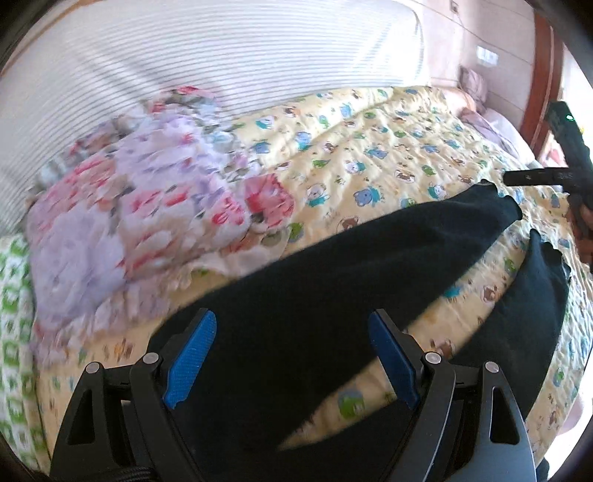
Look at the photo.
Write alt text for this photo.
A black garment is spread out on a bed with a cartoon-print sheet, with gripper jaws in the foreground.
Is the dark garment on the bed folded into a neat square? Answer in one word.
No
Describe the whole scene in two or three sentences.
A bed covered in a pale yellow sheet with small cartoon animals has a black piece of clothing lying across it. A flowery pillow in pink and purple rests on the left, in front of a striped, light-coloured surface. Black gripper jaws with blue pads reach in from the bottom, and part of another black device held in a hand shows at the right edge.
Can you estimate how far the floral pillow at column 141, row 207 is from the yellow cartoon-print bedspread at column 389, row 141? (in cm)
About 37.6 cm.
Is the surface at column 317, row 342 in excess of 10 cm from the lens? (yes/no)
Yes.
